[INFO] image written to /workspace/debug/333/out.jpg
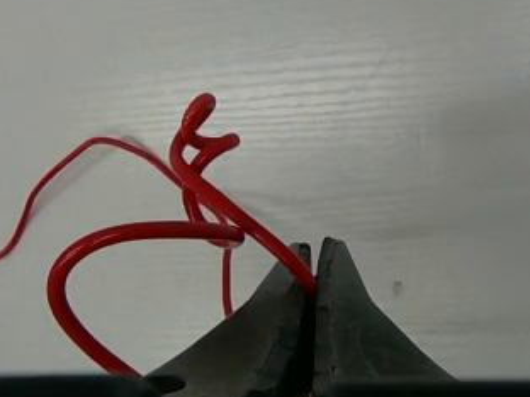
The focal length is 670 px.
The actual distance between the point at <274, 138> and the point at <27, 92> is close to 11.9 cm.
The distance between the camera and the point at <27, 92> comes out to 30.5 cm.
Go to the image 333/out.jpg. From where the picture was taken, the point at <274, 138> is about 25.8 cm away.
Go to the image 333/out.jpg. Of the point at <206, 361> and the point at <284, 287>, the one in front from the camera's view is the point at <206, 361>.
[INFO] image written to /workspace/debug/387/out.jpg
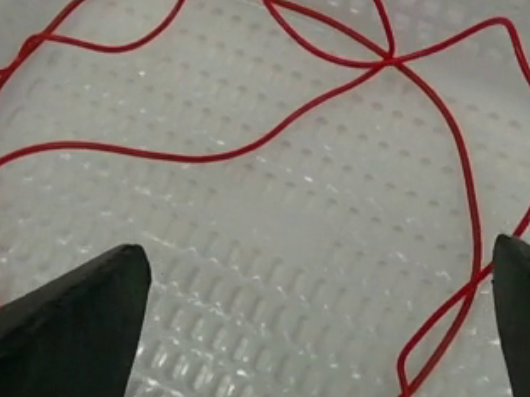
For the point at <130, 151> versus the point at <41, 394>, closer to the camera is the point at <41, 394>.
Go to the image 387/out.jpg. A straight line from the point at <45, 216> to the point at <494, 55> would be 19.9 cm long.
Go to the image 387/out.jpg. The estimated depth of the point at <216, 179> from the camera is 28.2 cm.
